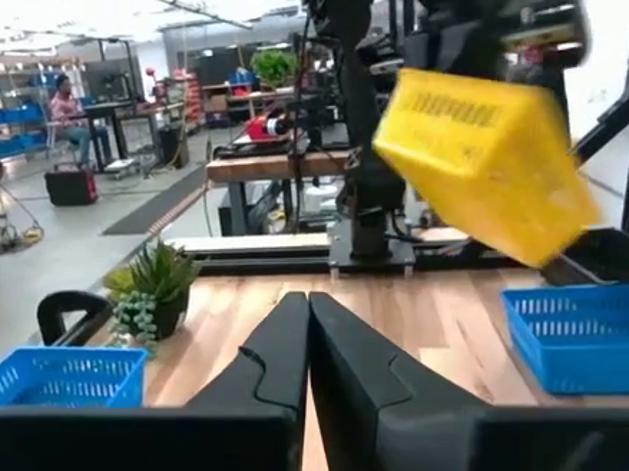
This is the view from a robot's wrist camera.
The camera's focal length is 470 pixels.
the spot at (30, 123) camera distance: 4.42 metres
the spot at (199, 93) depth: 4.72 metres
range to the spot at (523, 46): 0.35 metres
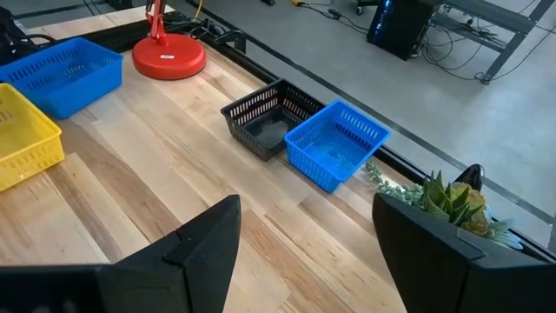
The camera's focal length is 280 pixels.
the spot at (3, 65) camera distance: 0.43 metres
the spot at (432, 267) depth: 0.07 metres
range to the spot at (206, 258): 0.07 metres
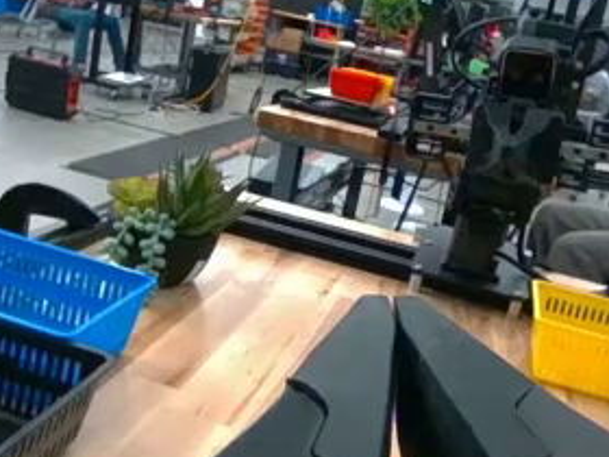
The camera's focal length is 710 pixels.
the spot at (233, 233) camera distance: 0.83 metres
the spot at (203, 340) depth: 0.56 metres
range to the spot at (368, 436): 0.06 metres
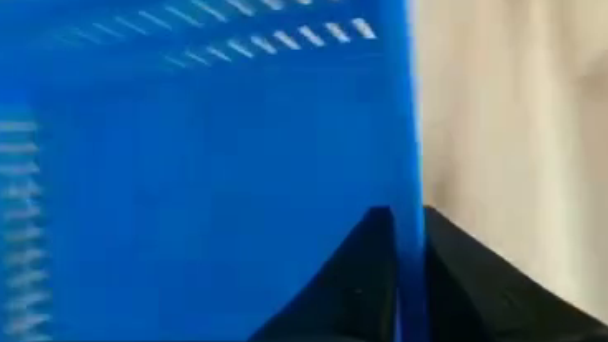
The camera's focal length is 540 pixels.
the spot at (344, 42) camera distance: 0.15 metres
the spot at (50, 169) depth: 0.19 metres
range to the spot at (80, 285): 0.19 metres
